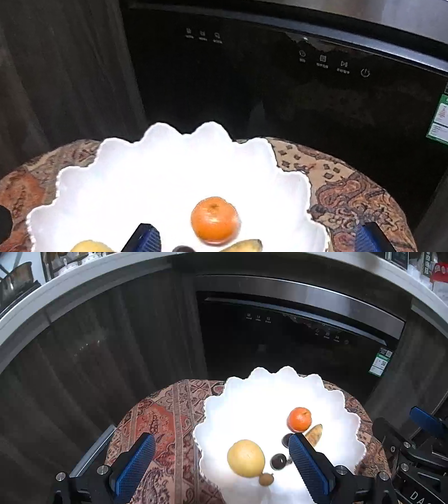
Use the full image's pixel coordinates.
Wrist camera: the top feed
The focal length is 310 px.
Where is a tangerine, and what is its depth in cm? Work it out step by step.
Location: (215, 220)
Edges: (193, 230), (237, 211)
Apparent span = sqrt((237 - 193)^2 + (230 - 211)^2) = 48 px
Actual span: about 4.6 cm
Depth = focal length * actual span / apparent span = 310 * 4.6 / 48 = 29.7 cm
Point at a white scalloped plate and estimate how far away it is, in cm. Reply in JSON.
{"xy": [178, 159], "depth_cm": 33.9}
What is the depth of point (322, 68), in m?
0.380
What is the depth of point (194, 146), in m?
0.338
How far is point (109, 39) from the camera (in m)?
0.554
